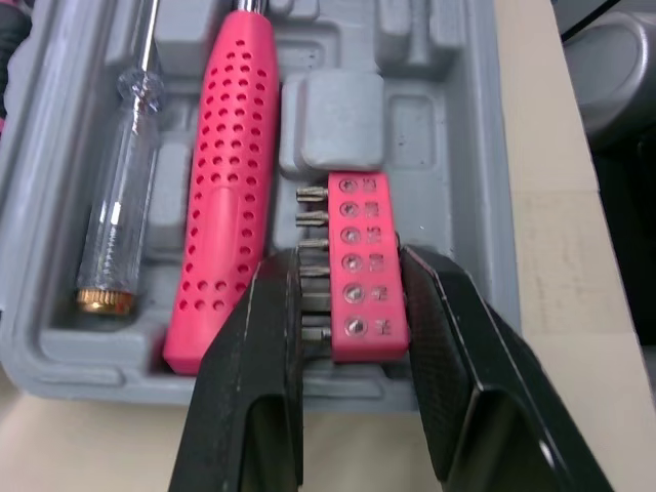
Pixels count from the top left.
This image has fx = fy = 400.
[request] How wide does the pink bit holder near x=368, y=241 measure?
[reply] About 1.6 cm, judging by the image.
